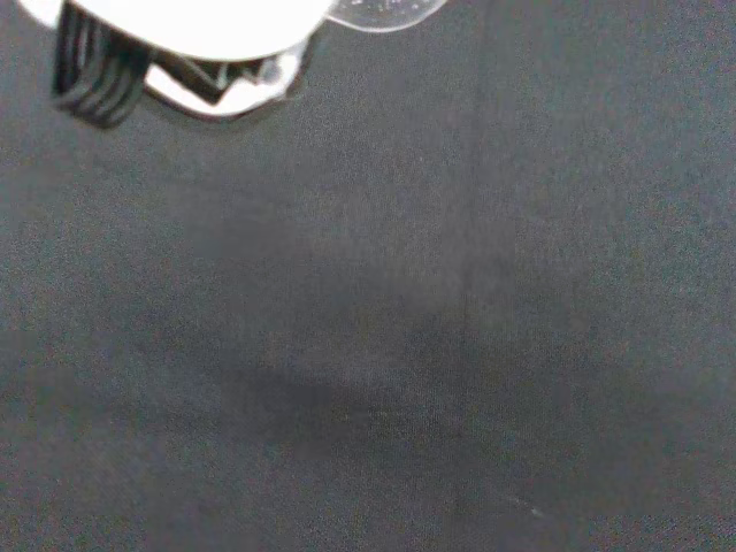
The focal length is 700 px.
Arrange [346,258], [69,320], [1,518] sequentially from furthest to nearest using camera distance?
[346,258]
[69,320]
[1,518]

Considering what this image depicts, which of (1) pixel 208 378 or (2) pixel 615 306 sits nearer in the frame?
(1) pixel 208 378

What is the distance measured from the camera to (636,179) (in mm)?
249

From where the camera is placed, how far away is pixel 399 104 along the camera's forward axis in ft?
0.794

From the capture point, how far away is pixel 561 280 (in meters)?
0.228

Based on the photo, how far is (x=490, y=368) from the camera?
0.211 m

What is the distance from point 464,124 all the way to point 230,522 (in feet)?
0.487

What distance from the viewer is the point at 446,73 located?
9.89 inches

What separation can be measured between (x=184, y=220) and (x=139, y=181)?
0.060ft

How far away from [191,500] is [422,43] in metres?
0.172

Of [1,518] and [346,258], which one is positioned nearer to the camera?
[1,518]

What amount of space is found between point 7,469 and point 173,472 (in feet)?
0.130

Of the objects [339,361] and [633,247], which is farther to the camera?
[633,247]

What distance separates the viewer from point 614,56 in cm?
27.0

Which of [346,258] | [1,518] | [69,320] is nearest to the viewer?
[1,518]

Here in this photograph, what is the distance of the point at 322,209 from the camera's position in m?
0.221

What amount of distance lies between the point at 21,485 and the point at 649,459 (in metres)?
0.172

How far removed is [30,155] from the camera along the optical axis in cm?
20.9

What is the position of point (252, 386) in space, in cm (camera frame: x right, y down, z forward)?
(-3.3, 3.1, 19.5)

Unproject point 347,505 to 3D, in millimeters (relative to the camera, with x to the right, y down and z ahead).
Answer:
(-6, 61, 188)

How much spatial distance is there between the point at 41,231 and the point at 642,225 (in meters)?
0.190

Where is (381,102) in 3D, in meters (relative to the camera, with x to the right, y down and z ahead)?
(0.003, -0.060, 0.241)

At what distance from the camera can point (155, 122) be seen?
22.1 centimetres
